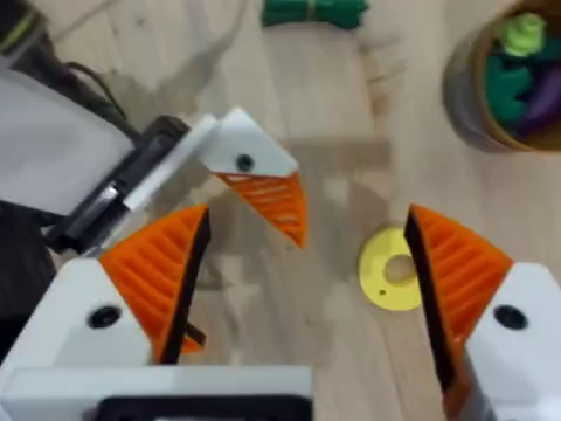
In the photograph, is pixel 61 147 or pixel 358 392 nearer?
pixel 61 147

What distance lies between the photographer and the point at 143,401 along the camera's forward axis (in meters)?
0.094

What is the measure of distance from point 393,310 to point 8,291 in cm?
133.7

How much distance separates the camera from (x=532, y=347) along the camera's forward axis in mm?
102

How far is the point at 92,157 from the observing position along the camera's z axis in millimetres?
230

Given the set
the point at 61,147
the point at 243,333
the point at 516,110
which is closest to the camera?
the point at 61,147

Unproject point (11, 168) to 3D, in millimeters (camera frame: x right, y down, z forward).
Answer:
(-122, -19, 198)

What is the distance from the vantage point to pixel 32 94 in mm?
181

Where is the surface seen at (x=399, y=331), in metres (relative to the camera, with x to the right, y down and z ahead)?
(0.131, 0.134, 0.470)

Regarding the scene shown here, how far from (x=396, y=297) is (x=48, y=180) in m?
0.350

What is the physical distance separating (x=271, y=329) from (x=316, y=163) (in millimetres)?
186

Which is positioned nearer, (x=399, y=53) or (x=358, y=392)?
(x=399, y=53)

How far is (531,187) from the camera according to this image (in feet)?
1.484

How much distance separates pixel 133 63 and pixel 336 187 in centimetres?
24.0

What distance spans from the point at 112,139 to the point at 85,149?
0.051ft

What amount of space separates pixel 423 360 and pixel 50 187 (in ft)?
1.364

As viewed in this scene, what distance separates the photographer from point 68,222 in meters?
0.250

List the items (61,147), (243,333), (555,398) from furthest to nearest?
(243,333)
(61,147)
(555,398)

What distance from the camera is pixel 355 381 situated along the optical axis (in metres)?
0.477

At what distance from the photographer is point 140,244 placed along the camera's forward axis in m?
0.153

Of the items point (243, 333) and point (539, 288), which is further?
point (243, 333)

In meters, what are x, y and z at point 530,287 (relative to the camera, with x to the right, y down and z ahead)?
(0.070, 0.022, 0.118)

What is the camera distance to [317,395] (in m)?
0.477
